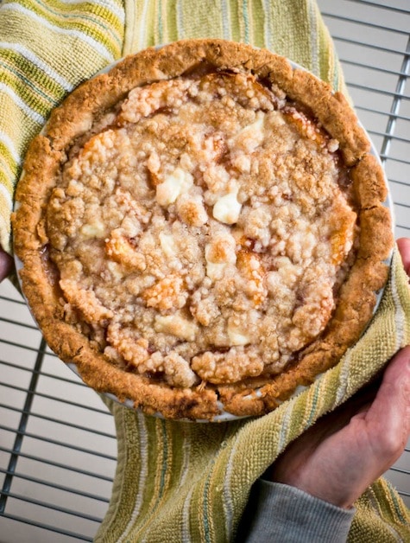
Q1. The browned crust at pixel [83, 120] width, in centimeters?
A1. 24.3

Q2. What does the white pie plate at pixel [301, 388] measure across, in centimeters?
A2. 24.0

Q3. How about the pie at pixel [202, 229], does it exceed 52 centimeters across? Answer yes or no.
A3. No.

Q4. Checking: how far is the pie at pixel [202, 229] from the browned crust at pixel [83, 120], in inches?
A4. 4.3

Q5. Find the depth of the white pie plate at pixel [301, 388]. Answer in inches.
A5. 24.2

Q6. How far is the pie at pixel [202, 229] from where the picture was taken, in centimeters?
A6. 63.6

